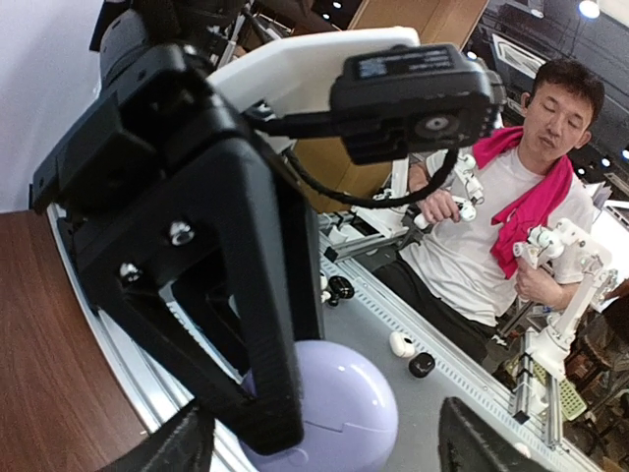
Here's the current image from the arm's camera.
TCP lateral offset to the case at 344,412: 0.2 inches to the right
